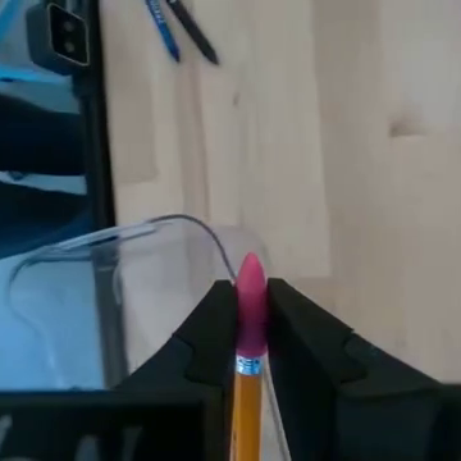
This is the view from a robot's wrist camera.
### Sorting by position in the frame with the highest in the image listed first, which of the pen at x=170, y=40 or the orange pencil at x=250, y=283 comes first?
The pen

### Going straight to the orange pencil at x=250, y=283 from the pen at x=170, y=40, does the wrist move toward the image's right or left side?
Right

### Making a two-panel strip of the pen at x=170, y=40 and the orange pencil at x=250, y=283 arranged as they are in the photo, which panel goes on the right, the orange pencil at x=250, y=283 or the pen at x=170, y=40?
The orange pencil

